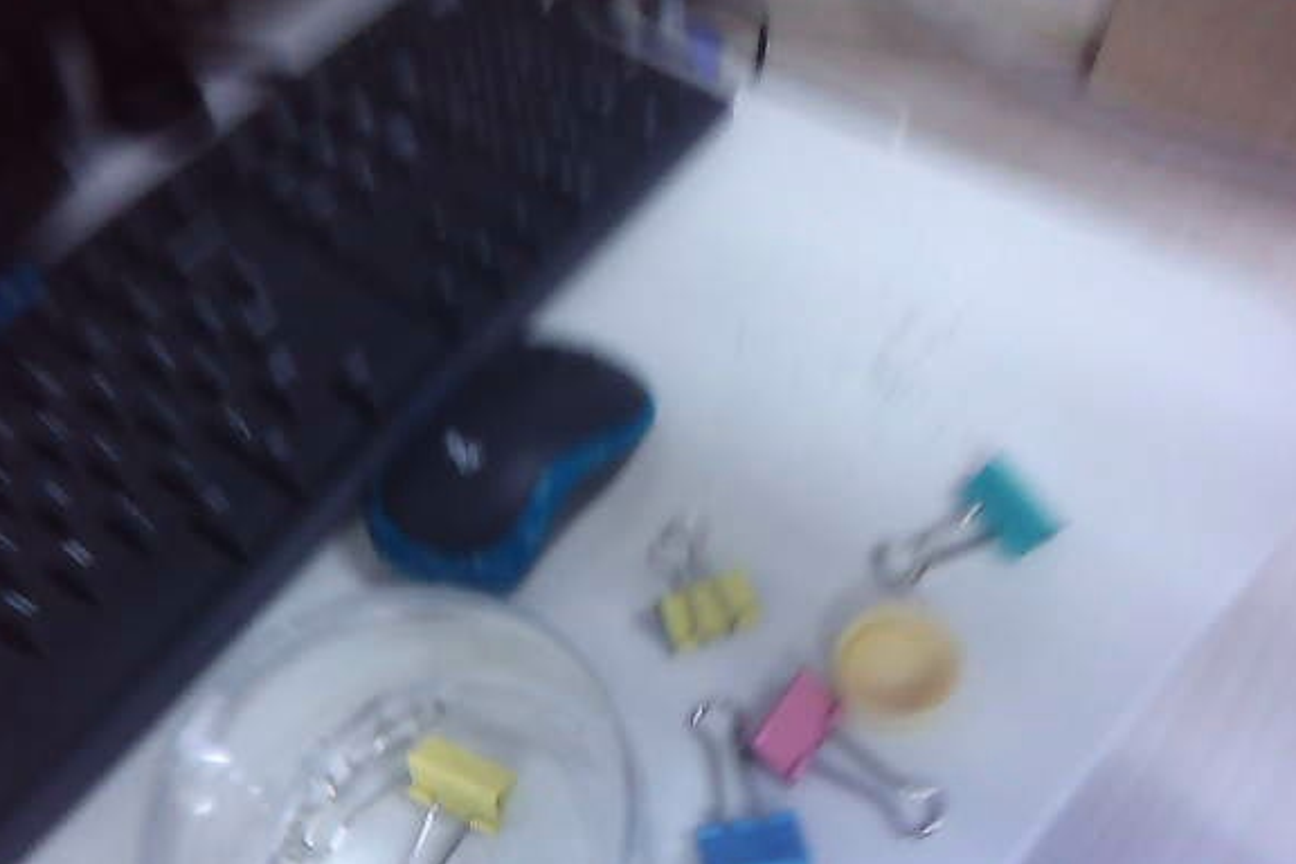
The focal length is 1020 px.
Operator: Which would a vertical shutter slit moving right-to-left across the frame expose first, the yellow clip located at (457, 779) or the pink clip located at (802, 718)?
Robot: The pink clip.
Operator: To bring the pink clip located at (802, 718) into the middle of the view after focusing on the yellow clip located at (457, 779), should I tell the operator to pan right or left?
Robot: Right.
